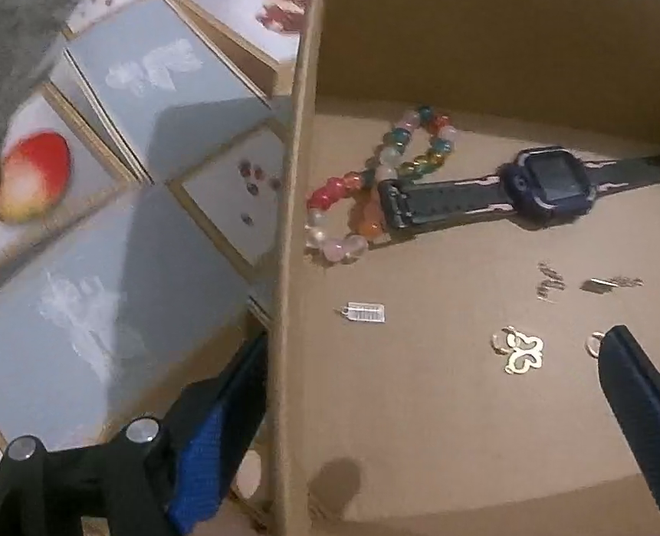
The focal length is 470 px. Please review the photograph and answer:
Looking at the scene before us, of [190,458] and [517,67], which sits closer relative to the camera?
[190,458]

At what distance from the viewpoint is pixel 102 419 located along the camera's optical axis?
17.5 centimetres

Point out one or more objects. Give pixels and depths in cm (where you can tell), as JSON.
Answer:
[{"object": "multicoloured bead bracelet", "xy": [408, 155]}, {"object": "gold butterfly pendant", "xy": [520, 350], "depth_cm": 19.7}, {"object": "grey bedsheet", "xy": [132, 262], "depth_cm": 20.2}, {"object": "open cardboard box", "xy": [516, 32], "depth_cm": 19.5}, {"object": "dark smartwatch", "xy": [550, 185], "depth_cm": 21.6}]

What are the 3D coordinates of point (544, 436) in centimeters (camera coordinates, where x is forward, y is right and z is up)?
(18.3, 9.0, -7.7)

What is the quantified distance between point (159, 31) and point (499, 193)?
0.226 m

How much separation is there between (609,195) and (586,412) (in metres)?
0.127

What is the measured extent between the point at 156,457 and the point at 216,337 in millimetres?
121

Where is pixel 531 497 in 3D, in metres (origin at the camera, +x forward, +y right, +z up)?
(0.171, 0.079, -0.101)

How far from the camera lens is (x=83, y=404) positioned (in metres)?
0.176

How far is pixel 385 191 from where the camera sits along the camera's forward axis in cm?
21.1

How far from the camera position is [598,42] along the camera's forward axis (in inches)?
7.51

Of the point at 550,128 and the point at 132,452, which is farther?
the point at 550,128

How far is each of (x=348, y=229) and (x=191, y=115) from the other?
0.106 metres

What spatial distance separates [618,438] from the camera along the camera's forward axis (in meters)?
0.181

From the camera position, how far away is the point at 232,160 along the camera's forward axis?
226mm

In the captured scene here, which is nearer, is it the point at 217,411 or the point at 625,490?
the point at 217,411

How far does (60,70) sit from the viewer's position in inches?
9.29

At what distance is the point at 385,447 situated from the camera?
179 mm
